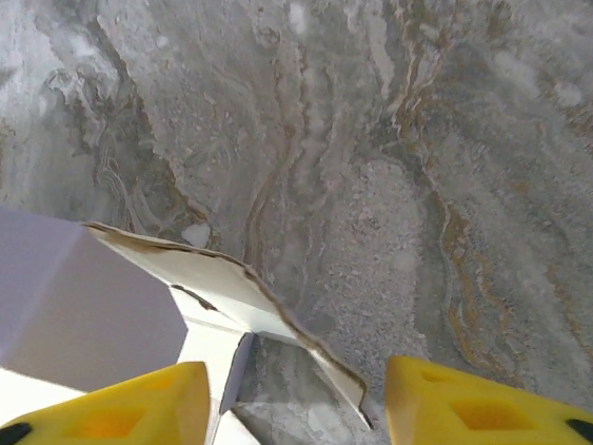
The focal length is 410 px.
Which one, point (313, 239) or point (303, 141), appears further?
point (303, 141)

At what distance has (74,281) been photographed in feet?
0.356

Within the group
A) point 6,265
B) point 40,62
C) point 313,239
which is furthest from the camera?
point 40,62

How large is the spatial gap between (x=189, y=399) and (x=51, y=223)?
0.214ft

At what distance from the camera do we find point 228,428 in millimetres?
215

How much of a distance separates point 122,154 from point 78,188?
41 millimetres

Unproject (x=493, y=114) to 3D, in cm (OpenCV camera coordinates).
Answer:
(11.6, -6.3, 24.1)

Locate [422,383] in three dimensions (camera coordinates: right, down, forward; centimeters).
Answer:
(2.4, 3.0, 7.7)

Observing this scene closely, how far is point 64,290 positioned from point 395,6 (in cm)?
28.0

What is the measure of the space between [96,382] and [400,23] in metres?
0.277

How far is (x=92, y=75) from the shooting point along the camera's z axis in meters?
0.341

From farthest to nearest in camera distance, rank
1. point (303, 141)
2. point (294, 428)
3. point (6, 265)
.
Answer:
point (303, 141)
point (294, 428)
point (6, 265)

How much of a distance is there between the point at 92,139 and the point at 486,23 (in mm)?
292

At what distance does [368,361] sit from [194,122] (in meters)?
0.199

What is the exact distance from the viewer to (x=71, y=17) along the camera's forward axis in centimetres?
37.7

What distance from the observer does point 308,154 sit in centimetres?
26.2

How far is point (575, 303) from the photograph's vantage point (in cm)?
19.7

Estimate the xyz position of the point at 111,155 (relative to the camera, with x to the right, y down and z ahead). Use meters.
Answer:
(-0.138, -0.050, 0.304)

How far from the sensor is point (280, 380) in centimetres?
21.8

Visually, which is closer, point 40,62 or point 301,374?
point 301,374

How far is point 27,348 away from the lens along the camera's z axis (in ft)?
0.318

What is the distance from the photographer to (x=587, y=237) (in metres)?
0.206

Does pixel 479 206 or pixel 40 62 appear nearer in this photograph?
pixel 479 206
